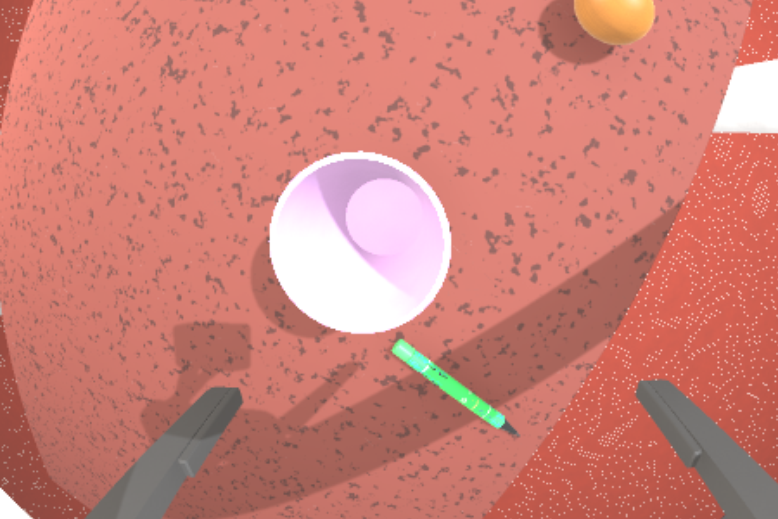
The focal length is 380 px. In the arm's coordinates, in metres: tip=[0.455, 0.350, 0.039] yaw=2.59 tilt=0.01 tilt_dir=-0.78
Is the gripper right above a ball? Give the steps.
Ball: pixel (614, 9)
Spot straight below the gripper: (438, 278)
Gap right in the picture ≈ 0.107 m
Gap up in the picture ≈ 0.155 m
Picture right, in the arm's axes = (cos(yaw), sin(yaw)) = (cos(2.59), sin(2.59)) = (-0.852, 0.524)
Picture up, in the arm's axes = (-sin(yaw), cos(yaw)) = (-0.524, -0.852)
Move = gap right · picture right + gap up · picture up = 0.107 · (-0.852, 0.524) + 0.155 · (-0.524, -0.852) = (-0.172, -0.076) m
Target = tip + move = (0.455, 0.350) + (-0.172, -0.076) = (0.283, 0.274) m
Distance to move = √((-0.172)² + (-0.076)²) = 0.188 m
Lined up (within 0.02 m)? 0.188 ≥ 0.02, so no
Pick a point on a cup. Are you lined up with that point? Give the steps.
Cup: pixel (360, 243)
Spot straight below the gripper: (438, 278)
Gap right in the picture ≈ -0.054 m
Gap up in the picture ≈ -0.002 m
Picture right, in the arm's axes = (cos(yaw), sin(yaw)) = (cos(2.59), sin(2.59)) = (-0.852, 0.524)
Picture up, in the arm's axes = (-sin(yaw), cos(yaw)) = (-0.524, -0.852)
Move = gap right · picture right + gap up · picture up = -0.054 · (-0.852, 0.524) + (-0.002) · (-0.524, -0.852) = (0.047, -0.027) m
Target = tip + move = (0.455, 0.350) + (0.047, -0.027) = (0.502, 0.323) m
Distance to move = √(0.047² + (-0.027)²) = 0.054 m
Lined up (within 0.02 m)? 0.054 ≥ 0.02, so no
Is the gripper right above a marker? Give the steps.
Marker: pixel (452, 386)
Spot straight below the gripper: (438, 278)
Gap right in the picture ≈ 0.010 m
Gap up in the picture ≈ -0.115 m
Picture right, in the arm's axes = (cos(yaw), sin(yaw)) = (cos(2.59), sin(2.59)) = (-0.852, 0.524)
Picture up, in the arm's axes = (-sin(yaw), cos(yaw)) = (-0.524, -0.852)
Move = gap right · picture right + gap up · picture up = 0.010 · (-0.852, 0.524) + (-0.115) · (-0.524, -0.852) = (0.052, 0.103) m
Target = tip + move = (0.455, 0.350) + (0.052, 0.103) = (0.507, 0.453) m
Distance to move = √(0.052² + 0.103²) = 0.115 m
Lined up (within 0.02 m)? 0.115 ≥ 0.02, so no
